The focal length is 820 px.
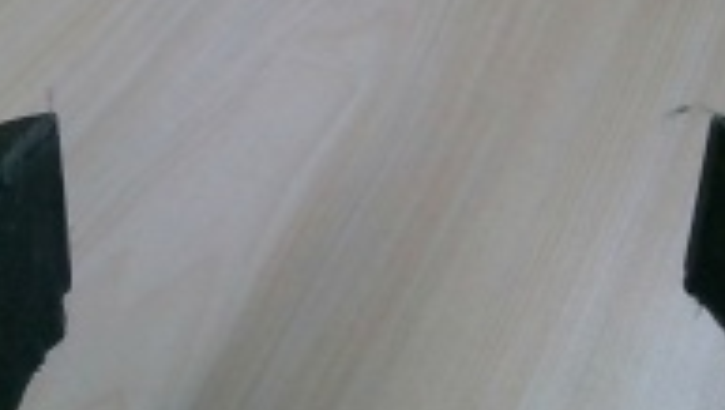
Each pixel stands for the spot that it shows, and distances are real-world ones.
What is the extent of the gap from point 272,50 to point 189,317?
0.290ft

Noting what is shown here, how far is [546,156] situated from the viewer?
0.252m

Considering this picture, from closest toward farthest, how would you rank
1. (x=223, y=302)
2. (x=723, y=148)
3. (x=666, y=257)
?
(x=723, y=148) < (x=223, y=302) < (x=666, y=257)

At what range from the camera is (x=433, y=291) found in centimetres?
23.1

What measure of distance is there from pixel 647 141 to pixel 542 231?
0.049 m

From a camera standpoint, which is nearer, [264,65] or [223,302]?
[223,302]

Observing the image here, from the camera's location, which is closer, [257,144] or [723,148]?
[723,148]

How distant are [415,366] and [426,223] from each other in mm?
41

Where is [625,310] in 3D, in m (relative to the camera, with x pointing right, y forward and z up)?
(0.072, 0.236, -0.028)

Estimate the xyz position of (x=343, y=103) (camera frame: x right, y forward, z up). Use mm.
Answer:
(-6, 251, 32)

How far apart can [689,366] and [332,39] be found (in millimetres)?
140

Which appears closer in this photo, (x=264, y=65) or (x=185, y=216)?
(x=185, y=216)

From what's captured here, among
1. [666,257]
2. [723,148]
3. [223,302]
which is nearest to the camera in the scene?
[723,148]

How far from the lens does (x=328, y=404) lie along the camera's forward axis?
0.215 meters

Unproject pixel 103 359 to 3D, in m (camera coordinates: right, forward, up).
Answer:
(-0.067, 0.213, -0.040)

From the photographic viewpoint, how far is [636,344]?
0.762 ft

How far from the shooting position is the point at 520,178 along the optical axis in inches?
9.77

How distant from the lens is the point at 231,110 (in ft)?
0.805

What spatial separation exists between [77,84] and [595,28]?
170 millimetres

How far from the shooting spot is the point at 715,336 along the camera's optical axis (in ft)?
0.775

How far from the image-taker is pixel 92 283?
0.721 ft

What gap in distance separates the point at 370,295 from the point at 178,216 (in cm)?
5.8

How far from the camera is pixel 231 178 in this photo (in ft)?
0.777
